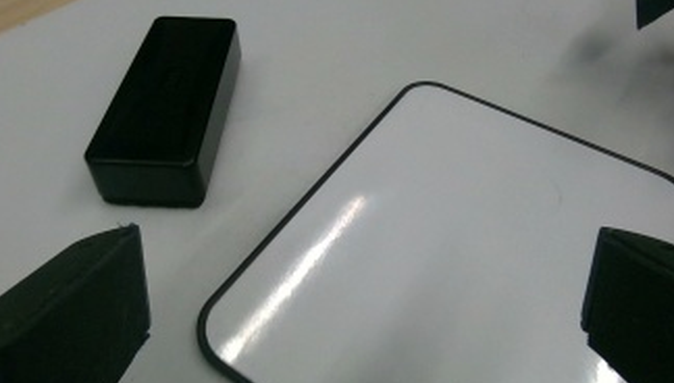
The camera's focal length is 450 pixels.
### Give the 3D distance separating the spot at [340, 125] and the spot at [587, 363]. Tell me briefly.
Approximately 16.4 centimetres.

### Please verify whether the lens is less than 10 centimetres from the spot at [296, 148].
No.

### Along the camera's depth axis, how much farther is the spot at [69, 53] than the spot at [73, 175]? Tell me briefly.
Just about 6.9 centimetres.

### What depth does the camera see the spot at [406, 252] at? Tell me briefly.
19.8 centimetres, roughly.

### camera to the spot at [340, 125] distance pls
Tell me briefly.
Roughly 25.8 centimetres.

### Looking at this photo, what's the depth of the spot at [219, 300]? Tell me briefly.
Estimated at 17.9 centimetres.

